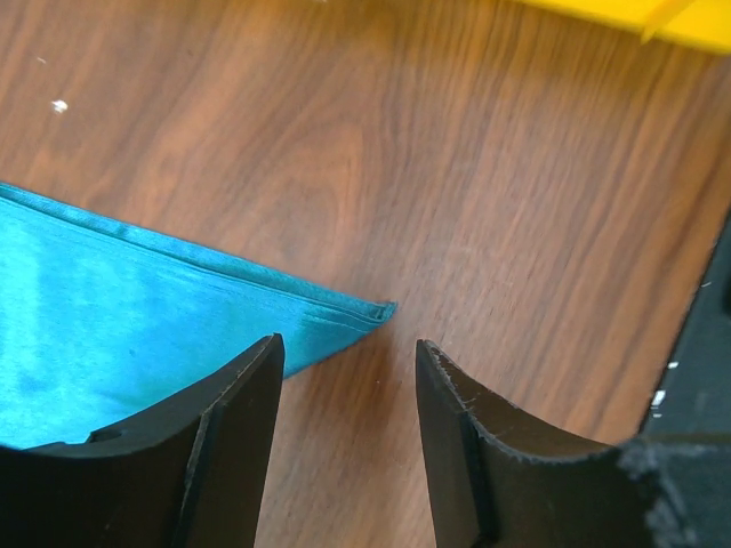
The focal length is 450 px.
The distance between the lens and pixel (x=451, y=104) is 8 inches.
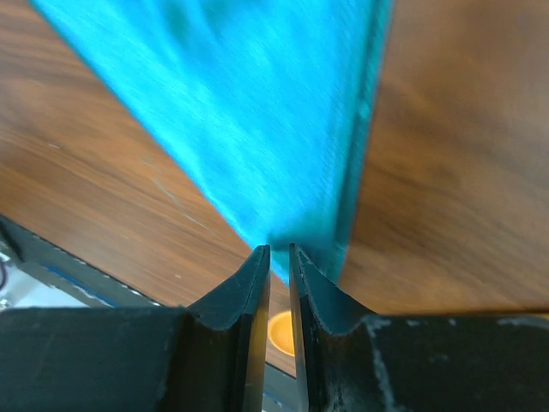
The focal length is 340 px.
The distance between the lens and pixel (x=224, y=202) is 6 inches.
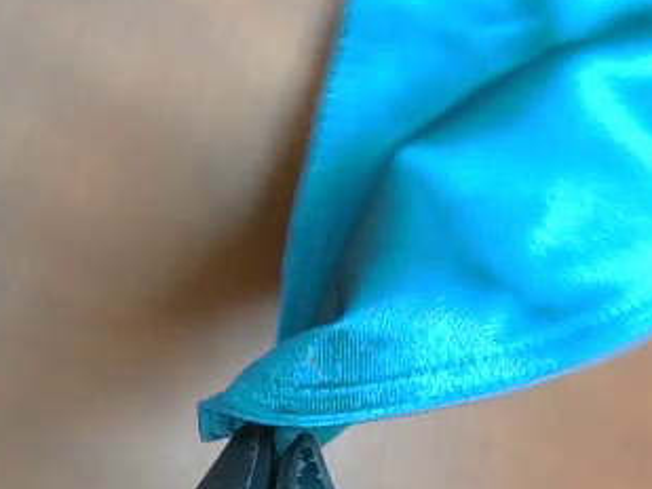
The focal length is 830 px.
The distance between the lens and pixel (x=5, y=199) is 7 inches.
